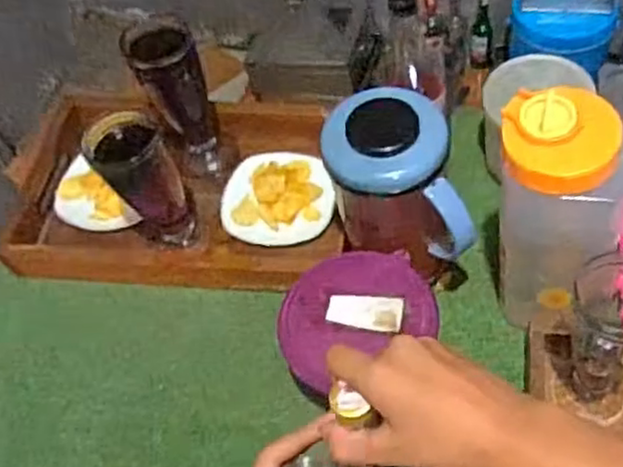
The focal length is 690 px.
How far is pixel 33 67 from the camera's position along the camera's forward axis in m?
2.20

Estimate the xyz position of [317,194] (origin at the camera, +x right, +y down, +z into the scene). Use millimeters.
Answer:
(10, -47, 858)

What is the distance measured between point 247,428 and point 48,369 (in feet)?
0.79

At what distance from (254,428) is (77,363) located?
0.23 m

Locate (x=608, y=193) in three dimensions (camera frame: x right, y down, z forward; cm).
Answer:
(23.3, -3.2, 51.5)

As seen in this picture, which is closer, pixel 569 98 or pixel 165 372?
pixel 569 98

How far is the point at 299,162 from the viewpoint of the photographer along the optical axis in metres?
0.90

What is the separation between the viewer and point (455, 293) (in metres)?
0.78

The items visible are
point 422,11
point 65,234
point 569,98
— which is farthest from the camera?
point 422,11

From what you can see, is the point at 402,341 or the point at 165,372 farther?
the point at 165,372

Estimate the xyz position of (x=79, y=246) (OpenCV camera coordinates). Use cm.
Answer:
(-27.5, 1.8, 88.2)

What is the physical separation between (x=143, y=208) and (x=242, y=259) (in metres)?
0.13

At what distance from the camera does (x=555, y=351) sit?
666mm

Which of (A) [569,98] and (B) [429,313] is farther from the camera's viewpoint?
(B) [429,313]

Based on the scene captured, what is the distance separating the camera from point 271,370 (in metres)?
0.75

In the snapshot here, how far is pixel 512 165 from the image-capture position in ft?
1.75

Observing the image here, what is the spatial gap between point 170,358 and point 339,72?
120.5 centimetres

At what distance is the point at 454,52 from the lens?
2.07 meters

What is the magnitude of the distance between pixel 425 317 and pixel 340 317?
8.1 cm

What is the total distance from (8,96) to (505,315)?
73.15 inches

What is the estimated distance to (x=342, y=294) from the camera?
26.48 inches

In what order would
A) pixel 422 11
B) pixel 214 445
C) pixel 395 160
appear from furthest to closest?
pixel 422 11 > pixel 214 445 > pixel 395 160

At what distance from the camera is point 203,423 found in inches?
28.97
